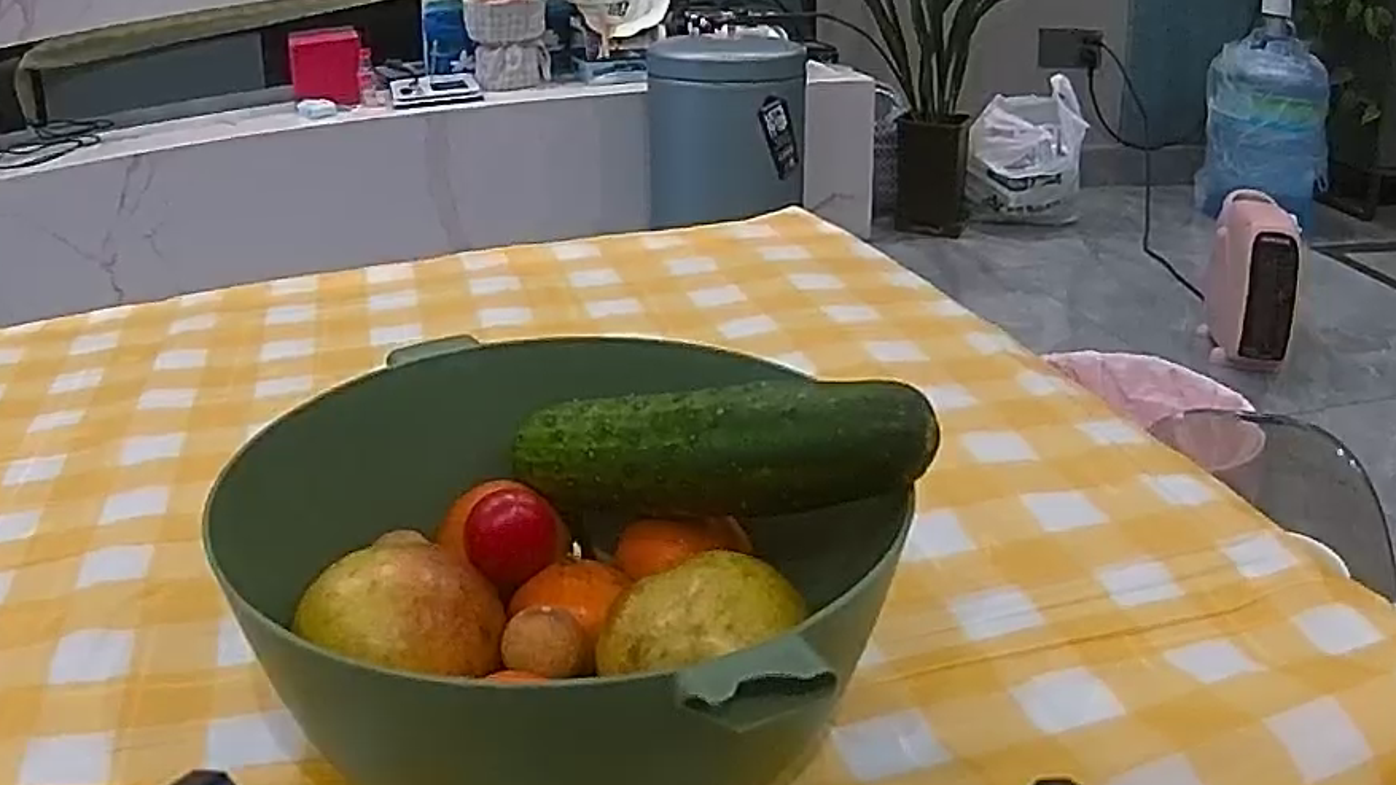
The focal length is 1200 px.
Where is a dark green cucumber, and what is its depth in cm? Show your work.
Location: (725, 441)
Opposite edges: (719, 388), (731, 515)
Span in the image = sqrt((731 - 719)^2 + (515 - 388)^2) = 128 px
Physical span ≈ 3.7 cm
Distance = focal length * physical span / span in the image = 1200 * 3.7 / 128 = 34.7 cm
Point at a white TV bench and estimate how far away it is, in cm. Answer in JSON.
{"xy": [172, 195], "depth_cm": 177.4}
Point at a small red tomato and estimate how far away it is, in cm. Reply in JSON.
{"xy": [518, 535], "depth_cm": 36.3}
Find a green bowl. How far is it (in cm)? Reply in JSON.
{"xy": [491, 768], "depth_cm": 26.6}
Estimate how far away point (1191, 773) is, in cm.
31.8
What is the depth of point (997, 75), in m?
2.34
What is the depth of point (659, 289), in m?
0.71
